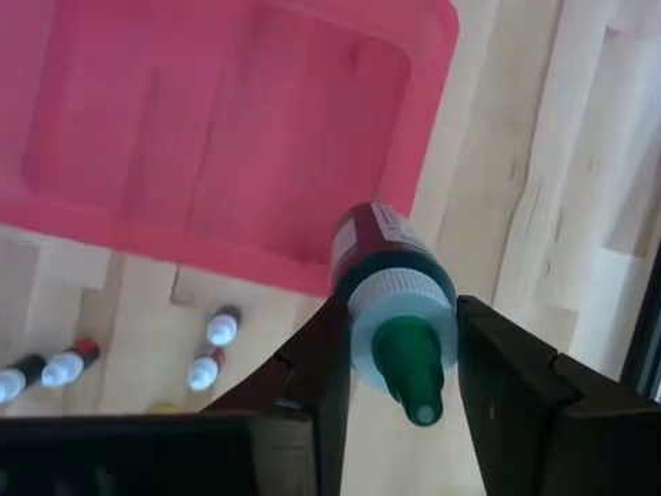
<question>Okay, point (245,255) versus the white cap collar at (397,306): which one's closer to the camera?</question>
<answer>The white cap collar at (397,306) is nearer.</answer>
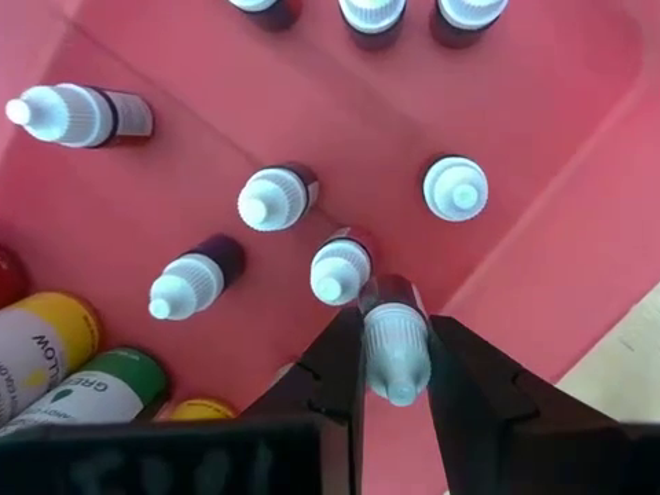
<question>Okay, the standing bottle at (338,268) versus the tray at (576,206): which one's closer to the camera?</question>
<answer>The standing bottle is nearer.</answer>
